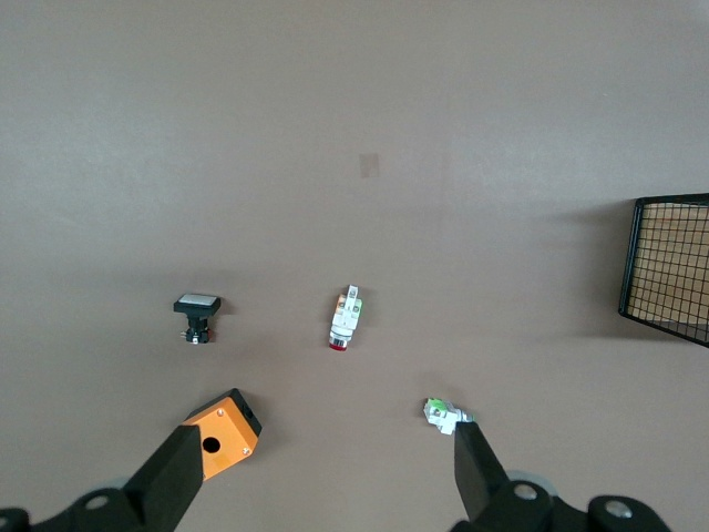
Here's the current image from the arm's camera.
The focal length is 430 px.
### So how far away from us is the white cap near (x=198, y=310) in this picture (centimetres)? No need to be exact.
The camera is 53 centimetres from the white cap near (x=198, y=310).

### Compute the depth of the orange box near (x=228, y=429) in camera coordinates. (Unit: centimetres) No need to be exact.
Estimated at 52 centimetres.

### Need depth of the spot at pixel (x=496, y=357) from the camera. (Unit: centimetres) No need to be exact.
58 centimetres, roughly.

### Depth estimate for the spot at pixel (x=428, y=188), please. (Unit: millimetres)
Estimated at 547 millimetres.

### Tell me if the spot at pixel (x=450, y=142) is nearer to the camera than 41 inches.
yes

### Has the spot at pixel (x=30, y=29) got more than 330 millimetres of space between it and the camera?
yes

